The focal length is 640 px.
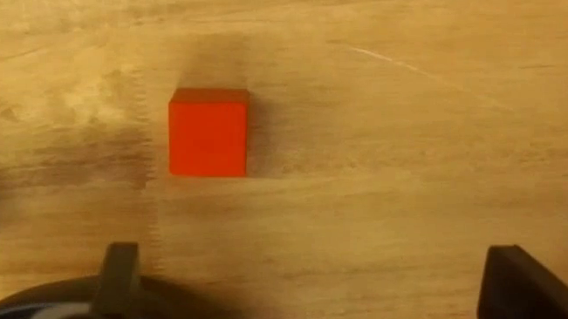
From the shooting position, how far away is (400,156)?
30.2cm

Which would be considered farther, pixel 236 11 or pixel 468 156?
pixel 468 156

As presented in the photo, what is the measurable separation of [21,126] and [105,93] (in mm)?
44

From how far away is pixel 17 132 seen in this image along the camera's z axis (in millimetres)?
288

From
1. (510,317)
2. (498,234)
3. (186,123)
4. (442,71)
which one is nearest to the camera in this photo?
(510,317)

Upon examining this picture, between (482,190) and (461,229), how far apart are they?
2.1cm

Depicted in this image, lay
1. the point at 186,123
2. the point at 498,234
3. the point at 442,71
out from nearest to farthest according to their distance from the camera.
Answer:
the point at 186,123, the point at 442,71, the point at 498,234

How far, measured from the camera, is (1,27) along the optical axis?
0.275 meters

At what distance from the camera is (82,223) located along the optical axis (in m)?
0.304

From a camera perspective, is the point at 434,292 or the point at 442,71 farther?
the point at 434,292

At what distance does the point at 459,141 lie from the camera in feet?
0.990

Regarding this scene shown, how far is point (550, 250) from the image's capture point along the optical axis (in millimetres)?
319

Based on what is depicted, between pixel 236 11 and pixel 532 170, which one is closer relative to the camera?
pixel 236 11

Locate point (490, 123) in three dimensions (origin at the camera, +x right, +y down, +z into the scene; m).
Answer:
(0.089, -0.015, 0.300)

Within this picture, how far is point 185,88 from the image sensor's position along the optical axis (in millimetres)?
284

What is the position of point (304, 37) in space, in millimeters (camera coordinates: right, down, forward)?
(8, -53, 284)

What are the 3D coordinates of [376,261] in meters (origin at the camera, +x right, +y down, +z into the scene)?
(0.044, 0.050, 0.317)

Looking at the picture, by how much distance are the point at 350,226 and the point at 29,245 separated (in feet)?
0.521

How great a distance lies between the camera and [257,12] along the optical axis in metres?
0.280

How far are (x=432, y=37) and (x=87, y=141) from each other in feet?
0.523

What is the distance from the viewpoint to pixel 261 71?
0.943 ft

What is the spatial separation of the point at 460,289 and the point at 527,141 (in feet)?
0.252

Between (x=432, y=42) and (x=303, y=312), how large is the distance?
0.142 m
